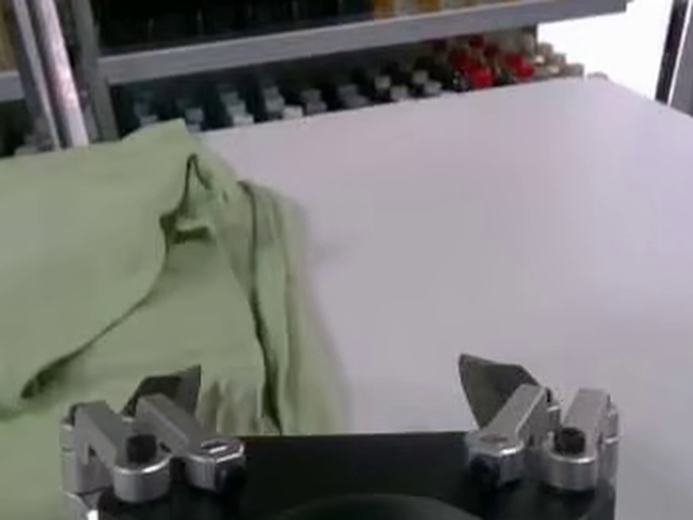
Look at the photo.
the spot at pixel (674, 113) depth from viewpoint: 489 millimeters
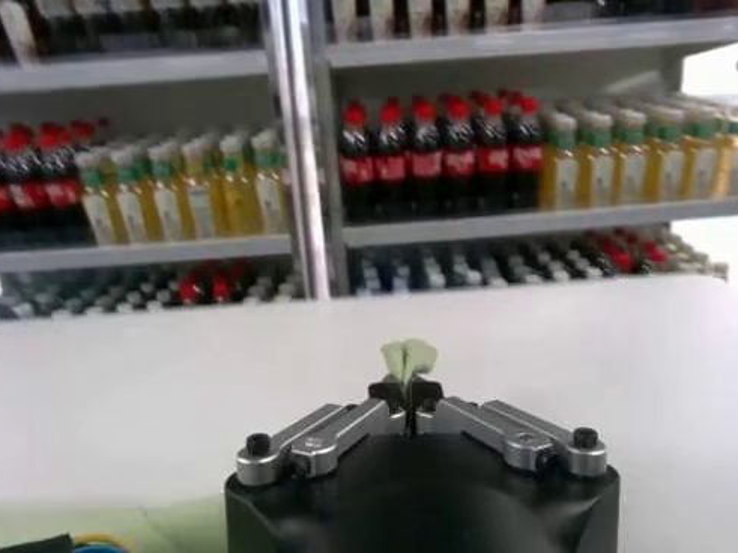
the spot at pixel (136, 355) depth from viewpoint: 474 millimeters
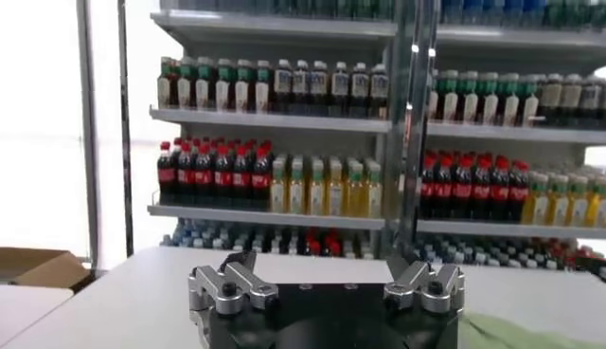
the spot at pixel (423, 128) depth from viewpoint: 1020 millimeters
